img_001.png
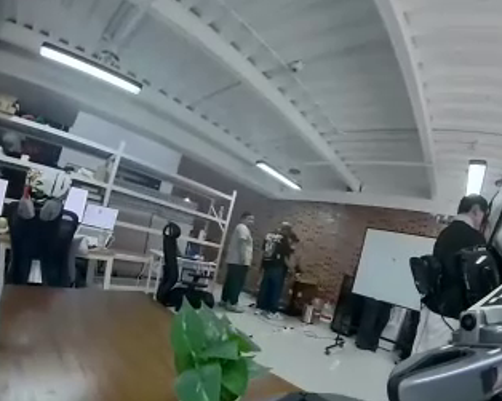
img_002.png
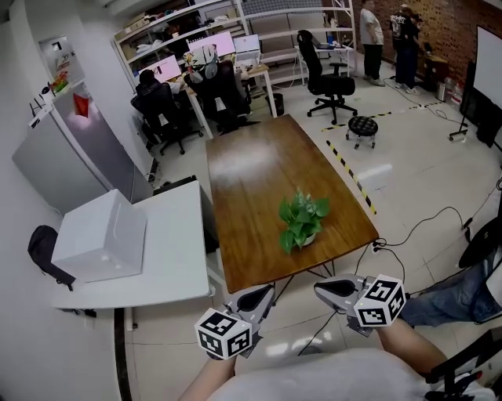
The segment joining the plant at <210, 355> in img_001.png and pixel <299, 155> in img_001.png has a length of 4.28 meters.
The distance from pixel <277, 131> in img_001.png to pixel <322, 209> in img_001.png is 1.85 meters.
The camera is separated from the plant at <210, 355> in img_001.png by 0.26 meters.
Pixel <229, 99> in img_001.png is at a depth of 3.31 meters.
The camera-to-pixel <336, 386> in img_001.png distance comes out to 1.66 meters.
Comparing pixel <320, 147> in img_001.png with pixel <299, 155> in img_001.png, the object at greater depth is pixel <299, 155> in img_001.png.
